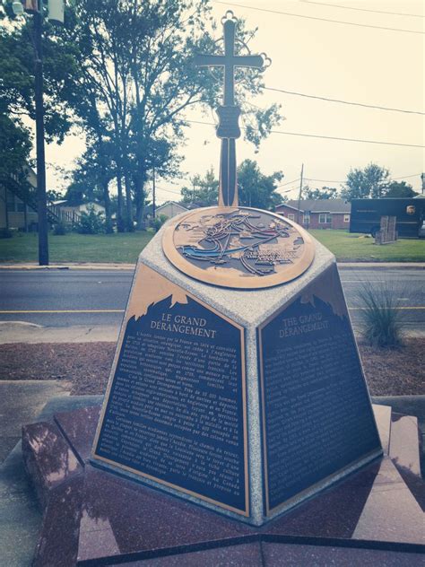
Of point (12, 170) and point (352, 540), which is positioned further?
point (12, 170)

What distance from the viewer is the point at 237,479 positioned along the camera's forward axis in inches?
91.3

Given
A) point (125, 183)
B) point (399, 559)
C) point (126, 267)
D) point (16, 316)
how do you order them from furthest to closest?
point (125, 183), point (126, 267), point (16, 316), point (399, 559)

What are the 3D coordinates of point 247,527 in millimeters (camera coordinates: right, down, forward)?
(167, 1155, 2201)

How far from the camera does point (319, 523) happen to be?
2232mm

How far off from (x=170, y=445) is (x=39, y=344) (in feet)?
12.3

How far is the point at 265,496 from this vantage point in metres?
2.27

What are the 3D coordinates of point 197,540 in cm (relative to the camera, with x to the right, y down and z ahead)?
(-7, 116, 210)

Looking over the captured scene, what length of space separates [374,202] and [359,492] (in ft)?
85.8

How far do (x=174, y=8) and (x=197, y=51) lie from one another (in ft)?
8.48

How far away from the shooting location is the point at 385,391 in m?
4.40

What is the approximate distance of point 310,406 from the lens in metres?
2.60

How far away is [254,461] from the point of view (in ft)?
7.55

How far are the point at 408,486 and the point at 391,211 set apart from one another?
25469 mm

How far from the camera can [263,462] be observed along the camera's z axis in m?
2.31

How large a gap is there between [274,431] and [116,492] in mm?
914

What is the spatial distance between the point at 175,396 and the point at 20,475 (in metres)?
1.25

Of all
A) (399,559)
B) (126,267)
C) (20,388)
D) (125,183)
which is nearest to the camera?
(399,559)

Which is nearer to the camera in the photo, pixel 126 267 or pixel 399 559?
pixel 399 559

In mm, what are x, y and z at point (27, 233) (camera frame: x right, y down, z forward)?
(-12524, -3366, 31500)

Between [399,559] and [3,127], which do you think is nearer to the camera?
[399,559]

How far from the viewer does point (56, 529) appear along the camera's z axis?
7.50 feet

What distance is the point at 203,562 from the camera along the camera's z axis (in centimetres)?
202
